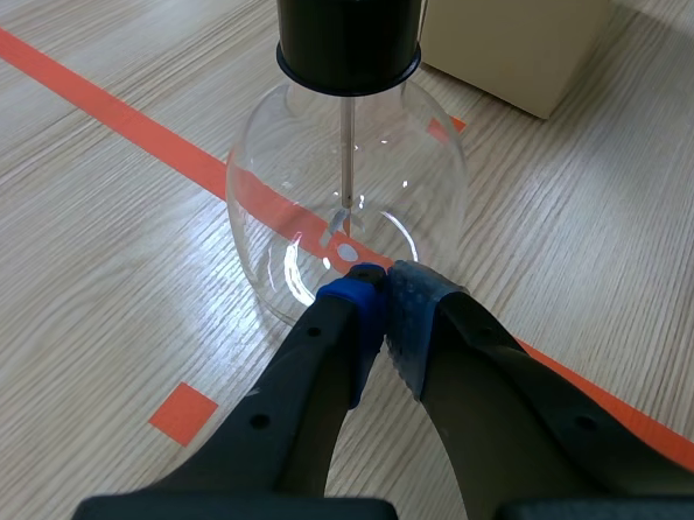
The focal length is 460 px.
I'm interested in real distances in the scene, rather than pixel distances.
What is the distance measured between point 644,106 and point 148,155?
312 millimetres

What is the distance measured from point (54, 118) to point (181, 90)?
3.01 inches

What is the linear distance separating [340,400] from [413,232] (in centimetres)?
7.8

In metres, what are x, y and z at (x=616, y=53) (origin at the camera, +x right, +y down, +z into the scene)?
(0.195, -0.150, 0.328)

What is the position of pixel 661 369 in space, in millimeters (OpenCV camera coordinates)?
(140, 49, 200)

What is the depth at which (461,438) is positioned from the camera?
0.091m

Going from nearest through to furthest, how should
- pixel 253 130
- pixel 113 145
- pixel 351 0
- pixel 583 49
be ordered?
pixel 351 0, pixel 253 130, pixel 583 49, pixel 113 145

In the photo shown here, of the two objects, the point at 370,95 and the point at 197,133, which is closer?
the point at 370,95

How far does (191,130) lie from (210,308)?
0.121m

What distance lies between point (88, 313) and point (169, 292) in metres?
0.037

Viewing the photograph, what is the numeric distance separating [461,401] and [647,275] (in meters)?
0.189

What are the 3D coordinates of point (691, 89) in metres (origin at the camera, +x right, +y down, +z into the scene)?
(0.234, -0.116, 0.307)

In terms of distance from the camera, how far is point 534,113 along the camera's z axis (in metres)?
0.283

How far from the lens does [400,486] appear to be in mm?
172

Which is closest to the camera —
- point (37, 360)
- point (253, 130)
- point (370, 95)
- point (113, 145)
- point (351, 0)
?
point (351, 0)

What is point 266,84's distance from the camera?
296 millimetres

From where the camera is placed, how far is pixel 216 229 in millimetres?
234

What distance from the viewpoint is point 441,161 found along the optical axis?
0.154 meters

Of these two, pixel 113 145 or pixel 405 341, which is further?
pixel 113 145

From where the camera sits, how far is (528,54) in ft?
0.857

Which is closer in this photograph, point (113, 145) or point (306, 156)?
point (306, 156)

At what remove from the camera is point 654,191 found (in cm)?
25.6

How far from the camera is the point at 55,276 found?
8.55 inches
